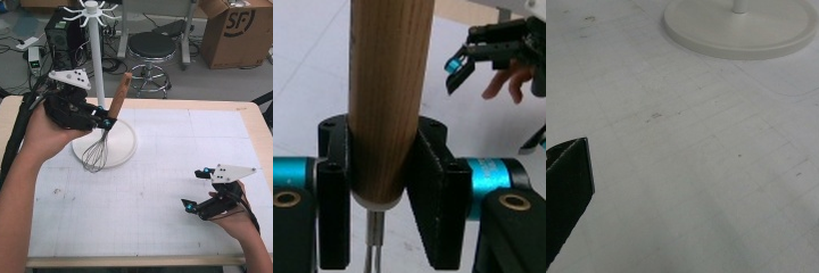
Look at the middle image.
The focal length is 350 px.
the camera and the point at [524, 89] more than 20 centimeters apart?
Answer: yes
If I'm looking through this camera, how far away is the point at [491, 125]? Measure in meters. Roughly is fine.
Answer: 0.48 meters
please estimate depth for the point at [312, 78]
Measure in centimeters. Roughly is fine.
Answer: 46 centimeters
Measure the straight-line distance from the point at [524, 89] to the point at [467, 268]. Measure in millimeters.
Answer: 279 millimeters
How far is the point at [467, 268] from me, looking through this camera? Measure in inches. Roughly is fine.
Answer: 14 inches
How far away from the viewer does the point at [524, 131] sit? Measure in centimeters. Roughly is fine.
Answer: 48 centimeters
